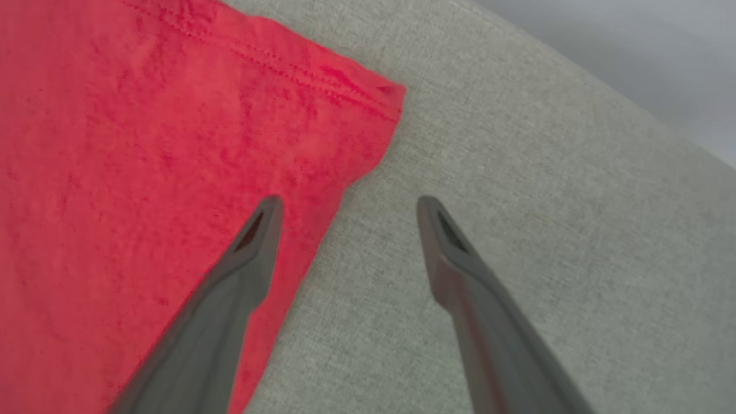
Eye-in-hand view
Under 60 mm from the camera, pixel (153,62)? No.
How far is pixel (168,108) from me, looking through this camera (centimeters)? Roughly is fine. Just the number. 14
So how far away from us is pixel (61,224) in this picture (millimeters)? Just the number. 130
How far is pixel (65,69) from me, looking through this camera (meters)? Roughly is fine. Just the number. 0.13
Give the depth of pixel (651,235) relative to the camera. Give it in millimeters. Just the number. 188
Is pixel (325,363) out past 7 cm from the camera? Yes.
